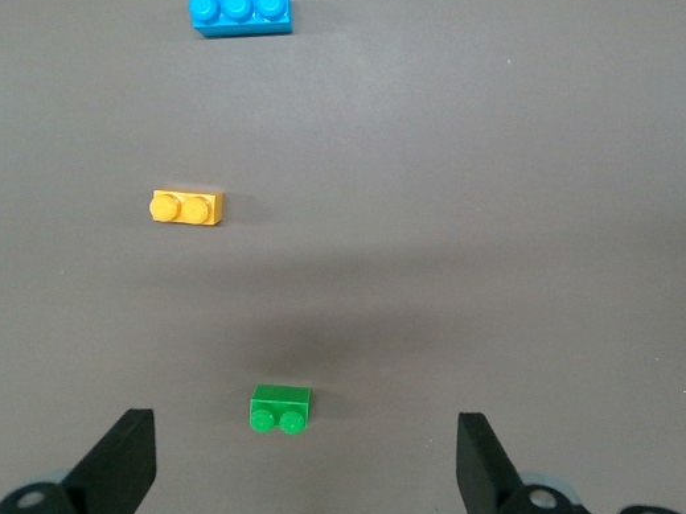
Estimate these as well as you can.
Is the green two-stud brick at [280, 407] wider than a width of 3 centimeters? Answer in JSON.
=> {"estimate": true}
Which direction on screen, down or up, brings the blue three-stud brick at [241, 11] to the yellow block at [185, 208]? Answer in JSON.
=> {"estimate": "down"}
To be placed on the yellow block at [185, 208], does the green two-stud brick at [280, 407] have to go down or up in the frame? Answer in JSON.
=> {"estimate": "up"}
